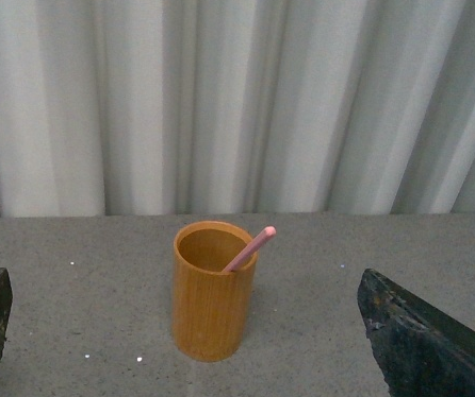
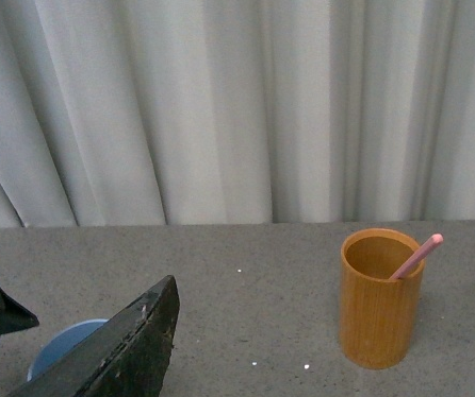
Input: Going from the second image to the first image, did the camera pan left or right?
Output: right
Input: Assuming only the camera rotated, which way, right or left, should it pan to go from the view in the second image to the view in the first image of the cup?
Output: right
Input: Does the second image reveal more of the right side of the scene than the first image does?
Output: no
